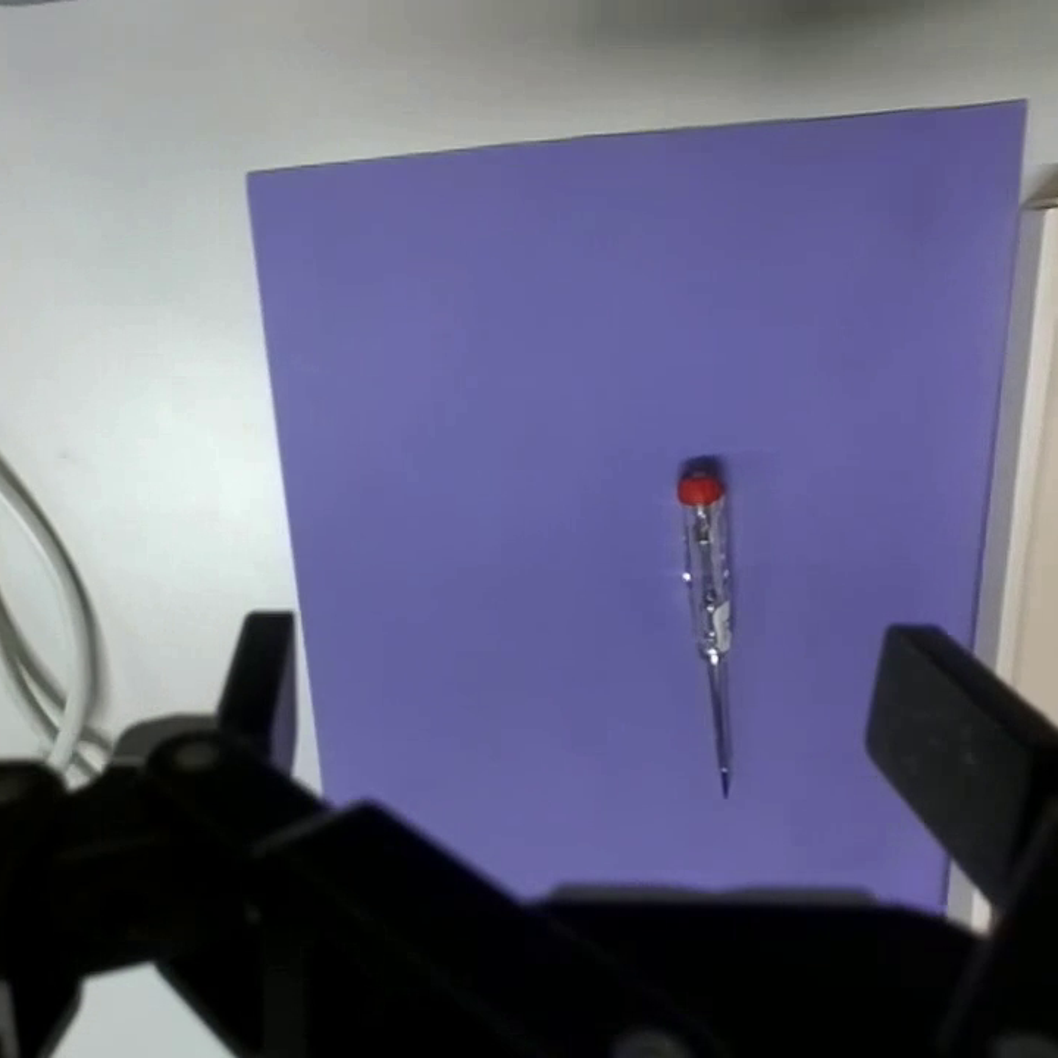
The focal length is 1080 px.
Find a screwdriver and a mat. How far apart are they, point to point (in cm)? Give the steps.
Screwdriver: at (709, 587), depth ≈ 40.3 cm
Mat: at (472, 413), depth ≈ 39.9 cm
Offset in the image plane ≈ 11.0 cm
Depth offset = 40.3 − 39.9 = 0.4 cm
Total distance = √(offset in the image plane² + depth offset²) = √(11.0² + 0.4²) = 11.0 cm
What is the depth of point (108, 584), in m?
0.439
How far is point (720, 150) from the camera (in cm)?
36.0
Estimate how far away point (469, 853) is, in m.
0.463
